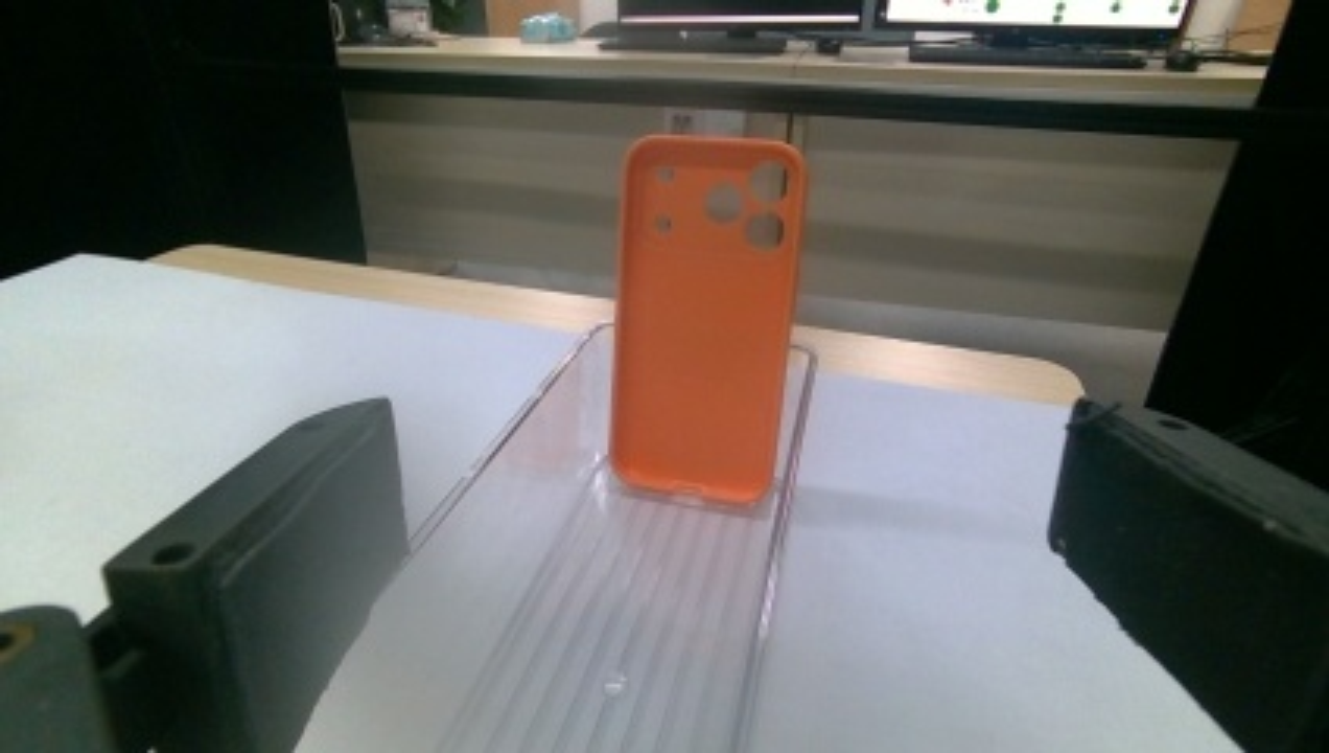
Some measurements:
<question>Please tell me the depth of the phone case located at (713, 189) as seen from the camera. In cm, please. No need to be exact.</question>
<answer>28 cm.</answer>
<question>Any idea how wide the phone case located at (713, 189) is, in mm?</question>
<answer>75 mm.</answer>
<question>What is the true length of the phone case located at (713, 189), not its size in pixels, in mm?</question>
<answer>153 mm.</answer>
